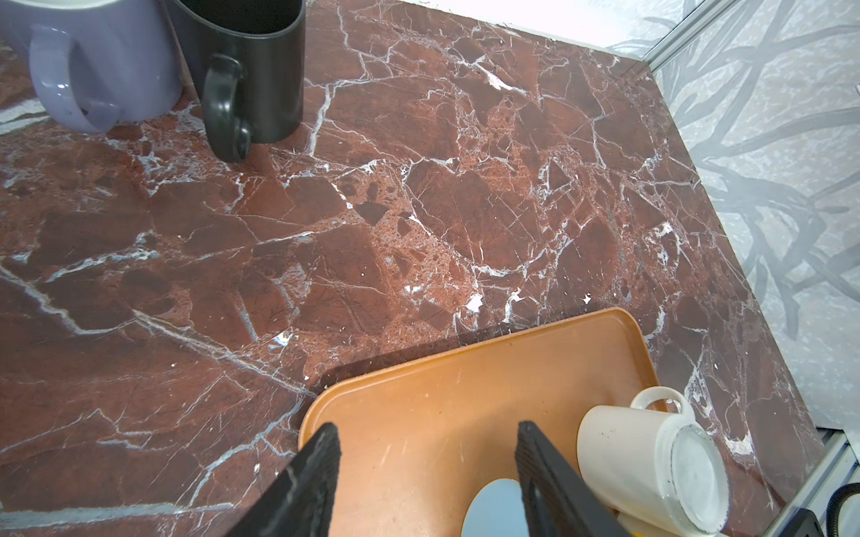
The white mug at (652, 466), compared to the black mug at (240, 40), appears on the right side in the image.
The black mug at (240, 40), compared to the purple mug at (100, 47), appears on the right side in the image.
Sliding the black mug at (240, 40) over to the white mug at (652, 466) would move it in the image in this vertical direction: down.
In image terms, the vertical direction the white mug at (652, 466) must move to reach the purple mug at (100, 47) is up.
